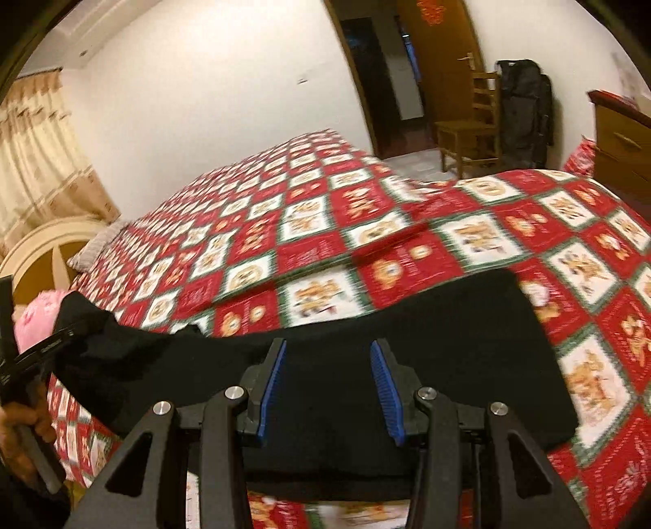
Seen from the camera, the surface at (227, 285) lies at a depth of 13.7 inches.
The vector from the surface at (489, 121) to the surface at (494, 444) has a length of 83.6 inches.
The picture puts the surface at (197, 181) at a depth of 53.6 inches.
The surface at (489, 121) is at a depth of 51.5 inches.
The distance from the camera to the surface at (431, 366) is 5.7 inches.
